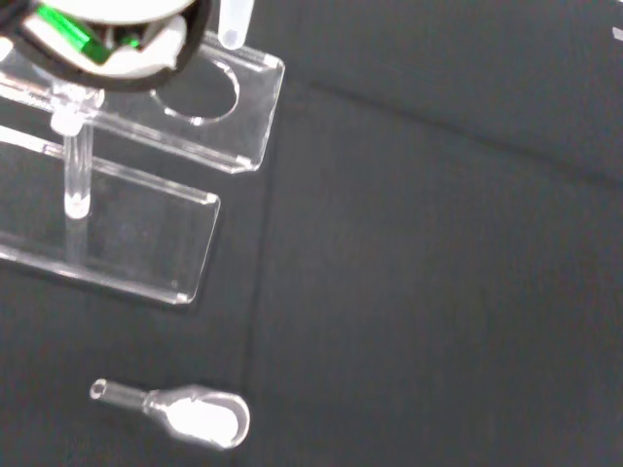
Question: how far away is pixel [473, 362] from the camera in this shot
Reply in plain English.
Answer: Depth: 52.0 cm.

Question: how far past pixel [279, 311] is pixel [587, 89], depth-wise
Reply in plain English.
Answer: Looks like 27.6 cm.

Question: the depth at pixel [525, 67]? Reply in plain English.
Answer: Roughly 72.4 cm.

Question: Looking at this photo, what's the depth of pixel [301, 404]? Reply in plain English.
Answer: 44.9 cm.

